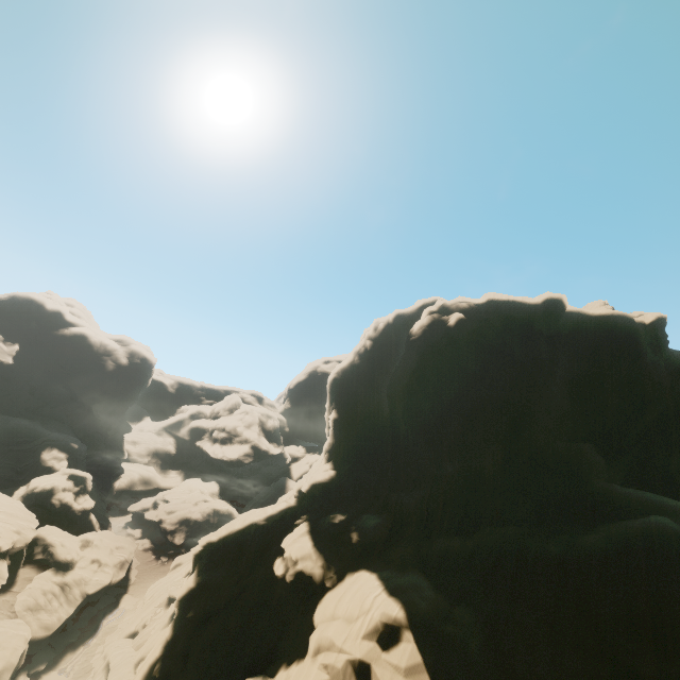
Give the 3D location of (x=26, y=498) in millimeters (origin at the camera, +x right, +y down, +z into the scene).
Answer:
(-41959, 21228, 45438)

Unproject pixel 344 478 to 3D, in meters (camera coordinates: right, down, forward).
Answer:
(0.46, 13.34, 32.72)

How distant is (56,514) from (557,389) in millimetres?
63546

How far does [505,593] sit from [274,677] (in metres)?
16.2

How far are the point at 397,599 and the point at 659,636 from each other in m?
14.8

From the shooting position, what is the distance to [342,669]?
19.3 m

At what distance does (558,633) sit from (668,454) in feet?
63.7

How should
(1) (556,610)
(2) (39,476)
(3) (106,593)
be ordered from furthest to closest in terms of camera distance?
(2) (39,476)
(3) (106,593)
(1) (556,610)

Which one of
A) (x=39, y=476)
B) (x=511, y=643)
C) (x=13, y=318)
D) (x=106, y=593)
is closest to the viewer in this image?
(x=511, y=643)

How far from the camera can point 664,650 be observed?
63.5ft

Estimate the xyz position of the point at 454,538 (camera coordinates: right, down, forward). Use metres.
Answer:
(9.08, 15.75, 27.02)

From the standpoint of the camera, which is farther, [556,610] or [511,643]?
[556,610]

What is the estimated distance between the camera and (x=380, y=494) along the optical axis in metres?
32.2

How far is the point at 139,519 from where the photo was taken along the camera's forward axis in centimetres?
6203

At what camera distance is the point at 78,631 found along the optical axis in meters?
36.8

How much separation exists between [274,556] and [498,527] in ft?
61.2

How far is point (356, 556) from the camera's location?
90.6 ft

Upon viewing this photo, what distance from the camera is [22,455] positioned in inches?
2066

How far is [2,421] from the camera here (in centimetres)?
5459

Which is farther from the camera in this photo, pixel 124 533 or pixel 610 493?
pixel 124 533

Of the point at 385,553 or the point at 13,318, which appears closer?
the point at 385,553

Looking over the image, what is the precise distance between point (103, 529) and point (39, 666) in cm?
2135

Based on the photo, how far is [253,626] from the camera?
26.0 m
